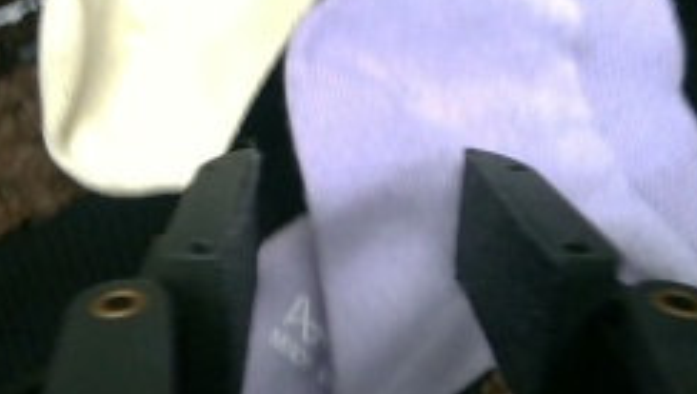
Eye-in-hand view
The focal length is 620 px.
Query: depth from camera for the ribbed lavender sock @ <489, 109>
Answer in inches. Tell me briefly.
Result: 4.3 in.
Query: distance from camera to the surface at <12, 38>? Answer in inches. Tell me briefly.
Result: 6.0 in, roughly.
Query: Is the surface at <344, 335> farther from the camera than the surface at <195, 67>, or is it the other way around? Answer in a sentence.
Result: My answer is the surface at <195, 67>.
Query: From the camera's viewpoint, is the surface at <364, 55> closer in than the surface at <55, 15>?
Result: yes
